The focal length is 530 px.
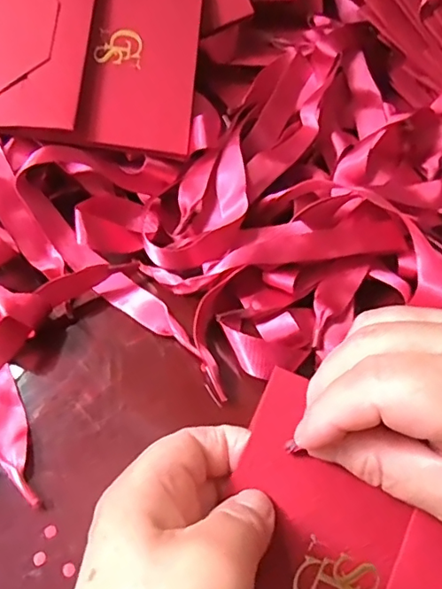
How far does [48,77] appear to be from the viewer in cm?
33.2

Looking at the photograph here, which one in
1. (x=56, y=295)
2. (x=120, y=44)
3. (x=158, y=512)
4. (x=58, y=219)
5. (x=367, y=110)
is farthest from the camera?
(x=367, y=110)

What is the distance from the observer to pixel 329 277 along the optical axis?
0.309 metres

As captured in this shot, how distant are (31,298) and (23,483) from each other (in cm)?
9.3

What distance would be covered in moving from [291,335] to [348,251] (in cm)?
6.4

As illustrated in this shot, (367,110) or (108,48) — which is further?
(367,110)

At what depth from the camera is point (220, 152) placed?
330 millimetres

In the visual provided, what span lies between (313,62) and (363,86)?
0.132 feet

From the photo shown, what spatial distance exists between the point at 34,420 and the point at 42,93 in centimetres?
20.0

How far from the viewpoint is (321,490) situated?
8.02 inches

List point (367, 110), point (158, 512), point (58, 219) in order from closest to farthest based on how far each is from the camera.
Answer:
point (158, 512) < point (58, 219) < point (367, 110)

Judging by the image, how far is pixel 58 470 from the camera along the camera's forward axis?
252 millimetres

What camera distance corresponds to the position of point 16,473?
0.808 feet

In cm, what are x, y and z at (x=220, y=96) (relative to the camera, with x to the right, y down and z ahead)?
(-0.1, -14.1, 38.3)

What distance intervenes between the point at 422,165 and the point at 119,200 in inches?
8.20

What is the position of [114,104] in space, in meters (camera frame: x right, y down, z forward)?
(-0.069, -0.122, 0.343)

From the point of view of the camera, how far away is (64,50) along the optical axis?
13.31 inches

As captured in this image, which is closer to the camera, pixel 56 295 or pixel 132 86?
pixel 56 295

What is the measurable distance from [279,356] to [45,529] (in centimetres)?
14.0

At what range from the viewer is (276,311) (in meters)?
0.291

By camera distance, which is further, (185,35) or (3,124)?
(185,35)

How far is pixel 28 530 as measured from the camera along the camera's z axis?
0.236m

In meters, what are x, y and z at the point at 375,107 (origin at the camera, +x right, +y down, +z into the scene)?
(0.109, -0.133, 0.389)
